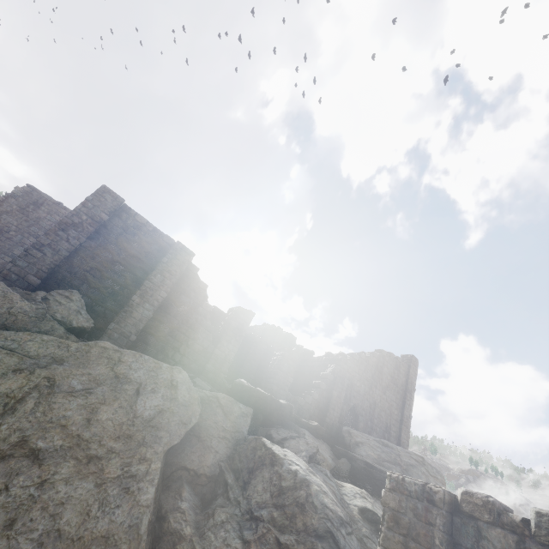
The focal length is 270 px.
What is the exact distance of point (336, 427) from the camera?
20031 millimetres

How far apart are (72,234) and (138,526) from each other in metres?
12.2

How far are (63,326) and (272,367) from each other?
40.9 feet

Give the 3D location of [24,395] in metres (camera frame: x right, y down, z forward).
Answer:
(-6.82, 3.29, 7.48)

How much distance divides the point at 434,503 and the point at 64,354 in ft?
35.2

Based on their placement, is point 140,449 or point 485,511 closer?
point 485,511

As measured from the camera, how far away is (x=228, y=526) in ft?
24.5

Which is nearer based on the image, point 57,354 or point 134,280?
point 57,354

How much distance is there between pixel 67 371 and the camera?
27.9 feet

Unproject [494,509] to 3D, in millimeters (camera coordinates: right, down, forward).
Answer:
(3917, 4177, 4887)

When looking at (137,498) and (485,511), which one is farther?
(137,498)

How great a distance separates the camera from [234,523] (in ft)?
25.0

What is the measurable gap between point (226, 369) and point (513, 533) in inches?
529

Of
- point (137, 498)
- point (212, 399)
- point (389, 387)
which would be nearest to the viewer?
point (137, 498)

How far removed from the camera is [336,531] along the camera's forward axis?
7.25 metres

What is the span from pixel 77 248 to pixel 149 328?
5.23m

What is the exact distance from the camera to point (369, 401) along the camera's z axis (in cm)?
2341

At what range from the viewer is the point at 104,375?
29.3ft

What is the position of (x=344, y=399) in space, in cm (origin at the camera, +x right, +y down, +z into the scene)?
(552, 985, 2167)

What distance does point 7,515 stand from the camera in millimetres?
5934

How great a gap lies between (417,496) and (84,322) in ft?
39.1

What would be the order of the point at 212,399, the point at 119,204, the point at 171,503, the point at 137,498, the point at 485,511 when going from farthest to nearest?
the point at 119,204, the point at 212,399, the point at 171,503, the point at 137,498, the point at 485,511

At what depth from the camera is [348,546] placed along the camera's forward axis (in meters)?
7.14
